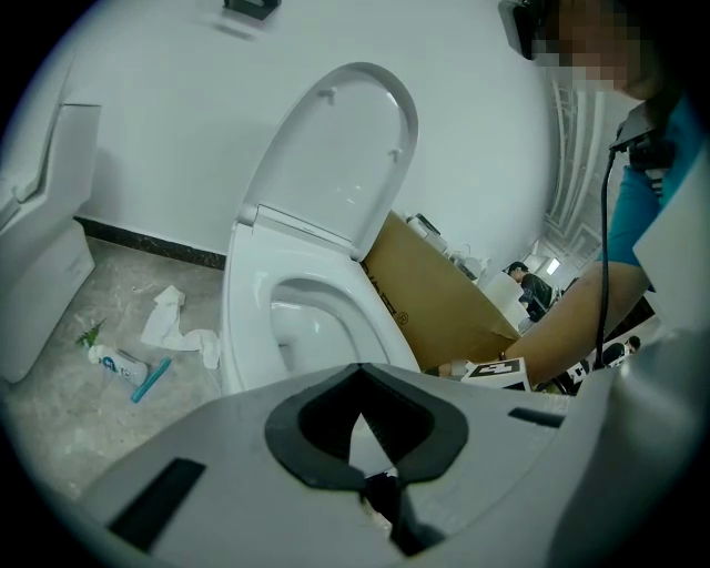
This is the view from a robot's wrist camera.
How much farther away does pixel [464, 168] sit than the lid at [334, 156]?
~434 millimeters
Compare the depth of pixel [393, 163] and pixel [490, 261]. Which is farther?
pixel [490, 261]
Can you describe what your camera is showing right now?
A white toilet with its lid up stands against a pale wall, with litter on the grey floor to its left, a big cardboard box to its right, and people on the right side of the view.
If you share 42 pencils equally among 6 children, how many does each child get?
Each child gets 7 pencils.
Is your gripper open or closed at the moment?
I can't tell from this view
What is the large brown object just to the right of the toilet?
A cardboard box
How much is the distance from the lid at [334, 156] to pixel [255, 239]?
~290 millimeters
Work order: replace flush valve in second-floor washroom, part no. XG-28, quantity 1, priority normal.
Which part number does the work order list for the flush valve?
The work order lists part number XG-28.
